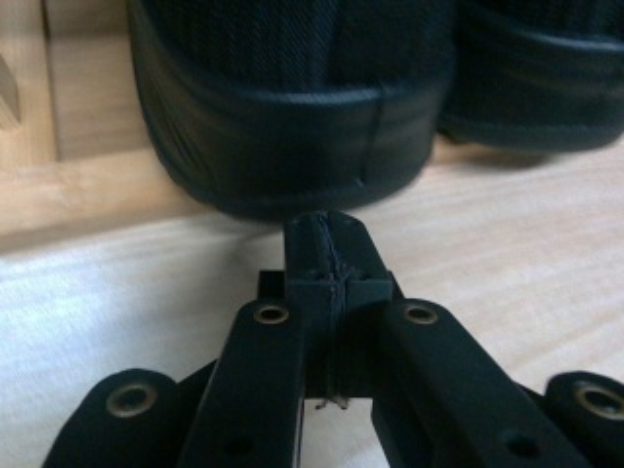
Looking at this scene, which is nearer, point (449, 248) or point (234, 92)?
point (234, 92)

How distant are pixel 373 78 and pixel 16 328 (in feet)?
0.352

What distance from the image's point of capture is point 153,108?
113 millimetres

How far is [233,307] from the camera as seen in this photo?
0.119m

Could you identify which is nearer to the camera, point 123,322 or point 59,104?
point 123,322

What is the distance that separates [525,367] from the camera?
0.422 feet

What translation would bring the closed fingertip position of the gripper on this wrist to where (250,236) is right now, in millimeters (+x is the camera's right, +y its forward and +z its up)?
(-20, 16, 7)

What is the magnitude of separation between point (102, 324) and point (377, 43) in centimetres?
9.6

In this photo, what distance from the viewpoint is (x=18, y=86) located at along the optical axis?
0.418 feet

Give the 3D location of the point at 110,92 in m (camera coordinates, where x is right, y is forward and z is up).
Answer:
(-0.069, 0.138, 0.048)

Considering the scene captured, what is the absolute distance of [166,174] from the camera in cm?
12.3

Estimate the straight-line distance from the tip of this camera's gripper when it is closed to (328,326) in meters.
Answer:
0.037

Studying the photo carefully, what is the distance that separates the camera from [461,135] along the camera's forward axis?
0.468 ft

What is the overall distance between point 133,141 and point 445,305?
0.110 metres

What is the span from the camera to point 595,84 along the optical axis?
12.4 cm

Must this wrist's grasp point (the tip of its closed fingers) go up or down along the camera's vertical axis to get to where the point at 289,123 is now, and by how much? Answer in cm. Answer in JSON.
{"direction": "up", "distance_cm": 3.1}

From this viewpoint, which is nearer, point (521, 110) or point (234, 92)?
point (234, 92)

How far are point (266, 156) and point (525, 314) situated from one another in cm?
9.7

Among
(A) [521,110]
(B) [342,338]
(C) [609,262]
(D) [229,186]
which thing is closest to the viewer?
(B) [342,338]

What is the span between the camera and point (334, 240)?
89mm

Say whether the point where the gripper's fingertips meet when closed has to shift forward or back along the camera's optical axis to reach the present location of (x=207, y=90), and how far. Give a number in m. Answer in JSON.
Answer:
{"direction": "back", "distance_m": 0.026}

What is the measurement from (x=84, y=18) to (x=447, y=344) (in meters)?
0.168

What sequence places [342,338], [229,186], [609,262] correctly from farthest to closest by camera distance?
[609,262]
[229,186]
[342,338]

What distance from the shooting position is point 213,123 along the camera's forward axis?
0.094 meters

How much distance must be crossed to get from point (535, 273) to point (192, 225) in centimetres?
11.3

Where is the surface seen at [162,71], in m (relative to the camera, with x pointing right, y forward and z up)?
(-0.036, 0.099, 0.039)

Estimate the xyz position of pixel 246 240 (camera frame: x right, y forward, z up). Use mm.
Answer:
(-20, 129, -2)
